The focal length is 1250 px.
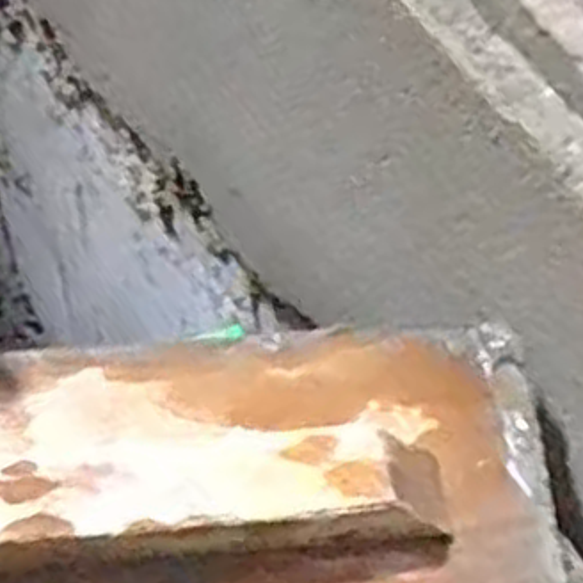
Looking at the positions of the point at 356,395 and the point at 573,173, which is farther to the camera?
the point at 356,395

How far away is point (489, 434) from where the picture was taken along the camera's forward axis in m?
0.538

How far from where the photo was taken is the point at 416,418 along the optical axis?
53.3cm

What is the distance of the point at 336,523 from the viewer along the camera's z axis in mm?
471

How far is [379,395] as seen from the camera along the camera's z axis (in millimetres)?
533

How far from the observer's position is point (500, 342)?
0.549 meters

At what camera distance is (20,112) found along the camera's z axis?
1.418 meters

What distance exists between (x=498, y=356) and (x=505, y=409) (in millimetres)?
23

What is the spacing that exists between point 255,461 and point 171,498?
34 mm

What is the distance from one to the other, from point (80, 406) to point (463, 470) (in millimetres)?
162

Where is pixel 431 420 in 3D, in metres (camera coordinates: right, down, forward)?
(0.059, 0.054, 0.534)

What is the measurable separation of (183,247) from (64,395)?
597 mm

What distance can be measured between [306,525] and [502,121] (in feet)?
0.565

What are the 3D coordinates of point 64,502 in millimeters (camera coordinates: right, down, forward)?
(-82, 76, 448)

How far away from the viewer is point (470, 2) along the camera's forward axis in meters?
0.499

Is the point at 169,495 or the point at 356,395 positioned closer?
the point at 169,495

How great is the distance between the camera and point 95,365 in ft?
1.727

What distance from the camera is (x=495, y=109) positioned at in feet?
1.620

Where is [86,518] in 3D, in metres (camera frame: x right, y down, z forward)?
(-0.074, 0.082, 0.448)

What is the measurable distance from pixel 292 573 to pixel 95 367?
0.389 feet
